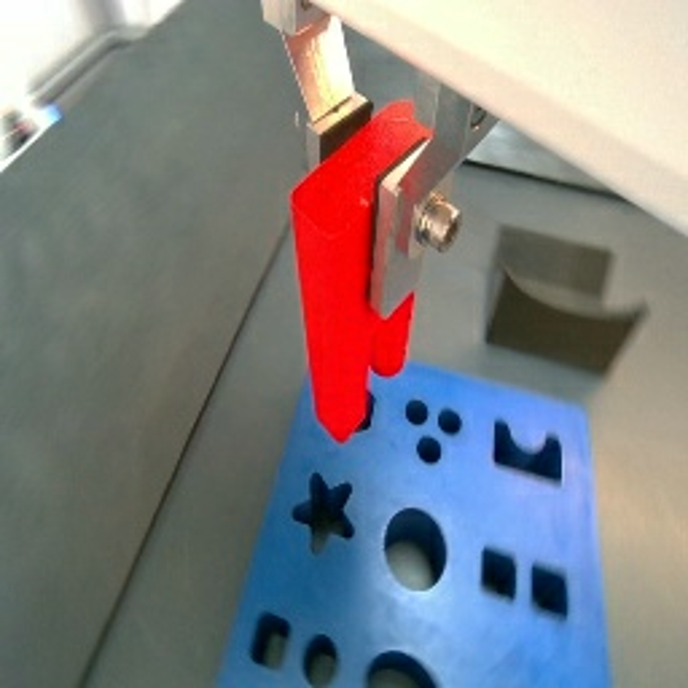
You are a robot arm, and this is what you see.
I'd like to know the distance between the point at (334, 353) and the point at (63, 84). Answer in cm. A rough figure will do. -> Around 64 cm, point to point.
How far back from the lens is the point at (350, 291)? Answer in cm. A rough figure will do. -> Estimated at 14 cm.
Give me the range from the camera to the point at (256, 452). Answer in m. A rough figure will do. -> Maybe 0.38 m.
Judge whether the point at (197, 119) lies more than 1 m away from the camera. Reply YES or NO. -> NO
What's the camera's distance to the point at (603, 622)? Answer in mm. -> That's 263 mm.
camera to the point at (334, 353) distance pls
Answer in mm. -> It's 151 mm away.
